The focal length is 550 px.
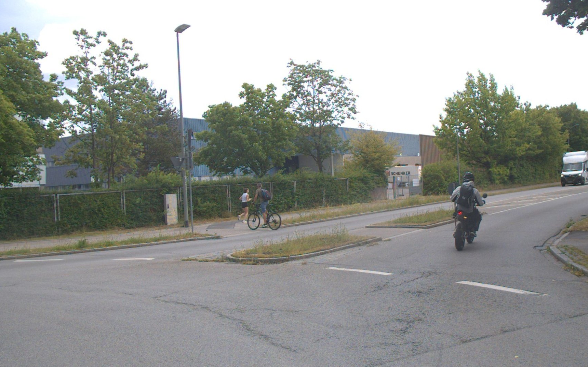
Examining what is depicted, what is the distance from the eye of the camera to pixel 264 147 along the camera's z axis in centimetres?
3262

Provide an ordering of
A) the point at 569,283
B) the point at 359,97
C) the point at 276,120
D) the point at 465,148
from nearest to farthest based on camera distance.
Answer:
the point at 569,283 < the point at 276,120 < the point at 359,97 < the point at 465,148

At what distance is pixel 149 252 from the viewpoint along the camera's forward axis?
16233mm

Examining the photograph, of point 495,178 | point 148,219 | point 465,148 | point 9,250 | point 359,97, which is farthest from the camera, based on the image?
point 465,148

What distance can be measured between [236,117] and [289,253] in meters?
19.3

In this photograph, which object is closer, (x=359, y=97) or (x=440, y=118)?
(x=359, y=97)

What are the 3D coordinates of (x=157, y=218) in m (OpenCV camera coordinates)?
(-6.72, 1.64, 27.41)

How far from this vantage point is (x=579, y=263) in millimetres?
9721

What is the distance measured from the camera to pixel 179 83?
79.2ft

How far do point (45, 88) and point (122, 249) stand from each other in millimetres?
11135

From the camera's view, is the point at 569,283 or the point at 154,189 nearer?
the point at 569,283

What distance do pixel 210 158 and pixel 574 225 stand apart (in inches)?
853

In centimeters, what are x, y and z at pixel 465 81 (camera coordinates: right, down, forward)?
(1783, -1014, 5677)

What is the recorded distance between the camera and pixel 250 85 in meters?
32.5

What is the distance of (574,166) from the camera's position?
55.2 m

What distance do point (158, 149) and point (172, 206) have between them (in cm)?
2170

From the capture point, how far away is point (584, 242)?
13.0 metres

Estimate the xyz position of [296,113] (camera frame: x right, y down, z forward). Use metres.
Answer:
(0.18, -4.69, 38.51)

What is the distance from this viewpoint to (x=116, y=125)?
2837cm

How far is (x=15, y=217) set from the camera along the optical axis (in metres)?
23.4

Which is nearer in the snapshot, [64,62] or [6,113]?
[6,113]

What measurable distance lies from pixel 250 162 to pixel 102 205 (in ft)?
33.4

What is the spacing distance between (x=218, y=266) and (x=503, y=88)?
48044 mm
